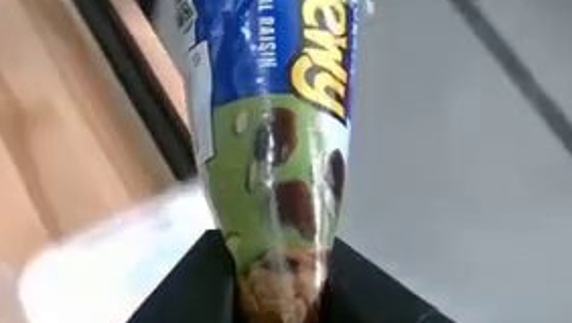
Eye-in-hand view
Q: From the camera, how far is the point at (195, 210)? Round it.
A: Depth: 15 inches.
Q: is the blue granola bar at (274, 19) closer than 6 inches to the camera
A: Yes.
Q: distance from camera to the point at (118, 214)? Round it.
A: Close to 17 inches.
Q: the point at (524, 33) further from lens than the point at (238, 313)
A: Yes.
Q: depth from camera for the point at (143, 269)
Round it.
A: 14 inches from the camera.
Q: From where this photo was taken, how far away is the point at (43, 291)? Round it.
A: 13 inches or so.
